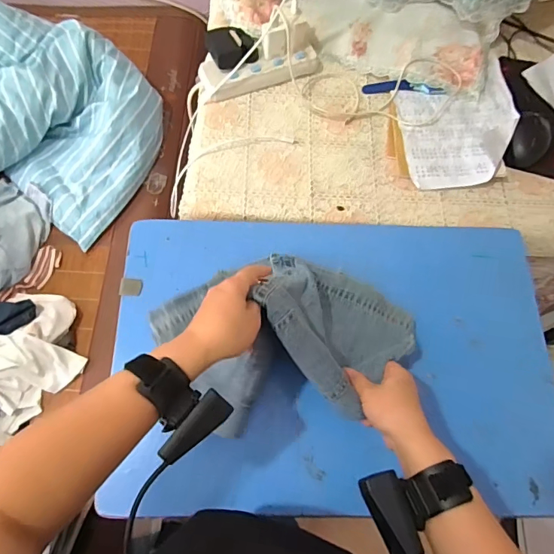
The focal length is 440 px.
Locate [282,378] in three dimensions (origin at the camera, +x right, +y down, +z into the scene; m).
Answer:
(0.007, 0.135, 0.578)

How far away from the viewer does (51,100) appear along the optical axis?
38.14 inches

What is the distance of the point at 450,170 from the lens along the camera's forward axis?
74.5 cm

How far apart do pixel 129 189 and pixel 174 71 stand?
0.390m

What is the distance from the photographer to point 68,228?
99.1cm

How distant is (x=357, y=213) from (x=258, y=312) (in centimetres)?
34.5

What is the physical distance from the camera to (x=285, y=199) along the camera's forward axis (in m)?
0.707

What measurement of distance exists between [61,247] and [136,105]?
377 millimetres

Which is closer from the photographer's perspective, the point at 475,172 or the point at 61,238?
the point at 475,172

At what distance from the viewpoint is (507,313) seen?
2.023ft

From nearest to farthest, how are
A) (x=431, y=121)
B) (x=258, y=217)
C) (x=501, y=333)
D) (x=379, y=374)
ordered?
(x=379, y=374) < (x=501, y=333) < (x=258, y=217) < (x=431, y=121)

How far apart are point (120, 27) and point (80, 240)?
701 mm

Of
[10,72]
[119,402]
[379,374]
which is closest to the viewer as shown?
[119,402]

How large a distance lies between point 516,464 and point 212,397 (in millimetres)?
430

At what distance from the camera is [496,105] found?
78.8cm

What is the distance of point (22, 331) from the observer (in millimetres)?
856

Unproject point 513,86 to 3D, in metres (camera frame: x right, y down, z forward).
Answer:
(0.433, -0.348, 0.811)

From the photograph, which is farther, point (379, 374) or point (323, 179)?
point (323, 179)

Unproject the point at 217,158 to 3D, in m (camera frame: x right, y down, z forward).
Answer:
(-0.099, -0.198, 0.727)

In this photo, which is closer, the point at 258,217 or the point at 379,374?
the point at 379,374

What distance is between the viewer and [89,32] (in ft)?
3.319

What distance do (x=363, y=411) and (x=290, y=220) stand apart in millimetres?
341

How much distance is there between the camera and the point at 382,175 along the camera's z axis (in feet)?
2.427
